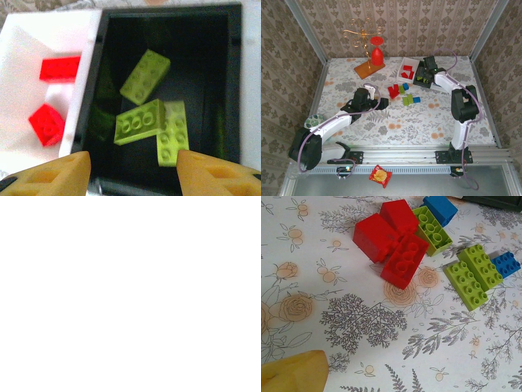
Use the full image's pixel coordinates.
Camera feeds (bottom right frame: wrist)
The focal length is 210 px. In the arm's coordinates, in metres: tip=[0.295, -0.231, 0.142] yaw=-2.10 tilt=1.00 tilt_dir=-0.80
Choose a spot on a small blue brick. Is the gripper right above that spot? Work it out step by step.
Small blue brick: pixel (506, 263)
Going straight down, the gripper lands at: (374, 378)
Error right in the picture ≈ 0.173 m
Error up in the picture ≈ 0.152 m
Picture right, in the arm's axes = (cos(yaw), sin(yaw)) = (cos(-2.10), sin(-2.10)) = (-0.505, -0.863)
Picture up, in the arm's axes = (-sin(yaw), cos(yaw)) = (0.863, -0.505)
Move = error right · picture right + error up · picture up = 0.173 · (-0.505, -0.863) + 0.152 · (0.863, -0.505) = (0.044, -0.226) m
Target = tip + move = (0.295, -0.231) + (0.044, -0.226) = (0.339, -0.457) m
Length of the move = √(0.044² + (-0.226)²) = 0.230 m
Lined up (within 0.02 m)? 0.230 ≥ 0.02, so no
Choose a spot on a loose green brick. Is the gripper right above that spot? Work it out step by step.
Loose green brick: pixel (432, 231)
Going straight down, the gripper lands at: (374, 378)
Error right in the picture ≈ 0.054 m
Error up in the picture ≈ 0.172 m
Picture right, in the arm's axes = (cos(yaw), sin(yaw)) = (cos(-2.10), sin(-2.10)) = (-0.505, -0.863)
Picture up, in the arm's axes = (-sin(yaw), cos(yaw)) = (0.863, -0.505)
Move = error right · picture right + error up · picture up = 0.054 · (-0.505, -0.863) + 0.172 · (0.863, -0.505) = (0.121, -0.133) m
Target = tip + move = (0.295, -0.231) + (0.121, -0.133) = (0.416, -0.364) m
Length of the move = √(0.121² + (-0.133)²) = 0.180 m
Lined up (within 0.02 m)? 0.180 ≥ 0.02, so no
